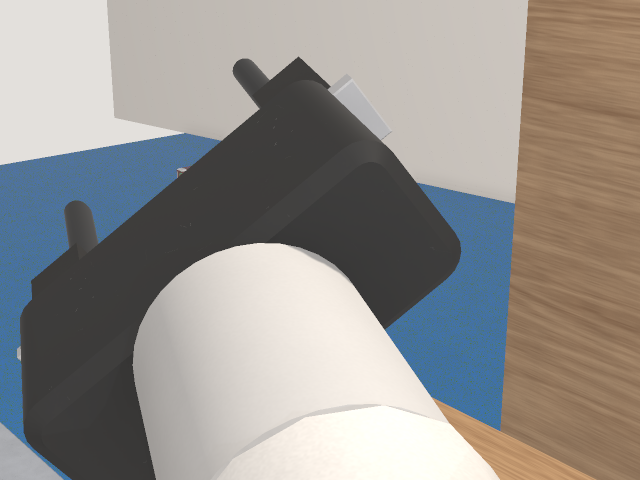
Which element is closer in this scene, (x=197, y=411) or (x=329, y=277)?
(x=197, y=411)

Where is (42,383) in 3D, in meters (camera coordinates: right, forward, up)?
(-0.062, 0.232, -0.032)

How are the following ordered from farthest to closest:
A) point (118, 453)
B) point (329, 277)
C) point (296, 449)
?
point (118, 453) → point (329, 277) → point (296, 449)

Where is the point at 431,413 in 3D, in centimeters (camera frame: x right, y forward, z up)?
(1.8, 17.0, -2.9)

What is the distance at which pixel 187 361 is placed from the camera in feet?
0.621

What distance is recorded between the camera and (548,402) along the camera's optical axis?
0.794m

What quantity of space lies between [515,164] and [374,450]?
11.824 ft

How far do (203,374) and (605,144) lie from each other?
1.875 ft

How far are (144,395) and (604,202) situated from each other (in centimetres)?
56.4

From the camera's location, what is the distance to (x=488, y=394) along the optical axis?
7.649ft

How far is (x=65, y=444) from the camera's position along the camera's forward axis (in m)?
0.228

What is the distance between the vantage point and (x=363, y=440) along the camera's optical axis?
15.2 centimetres

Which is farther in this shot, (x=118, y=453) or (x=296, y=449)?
(x=118, y=453)

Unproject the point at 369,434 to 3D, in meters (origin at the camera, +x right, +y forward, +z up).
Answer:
(0.007, 0.153, -0.029)

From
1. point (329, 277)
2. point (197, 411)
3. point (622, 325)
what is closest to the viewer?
point (197, 411)

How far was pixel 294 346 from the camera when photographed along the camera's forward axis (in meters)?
0.179

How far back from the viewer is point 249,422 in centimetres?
16.4

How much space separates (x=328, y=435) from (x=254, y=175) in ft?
0.327

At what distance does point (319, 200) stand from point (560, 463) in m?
0.465

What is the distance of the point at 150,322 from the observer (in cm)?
21.3

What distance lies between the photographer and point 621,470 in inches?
29.64

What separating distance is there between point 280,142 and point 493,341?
2.413m

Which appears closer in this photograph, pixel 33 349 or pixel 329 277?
pixel 329 277
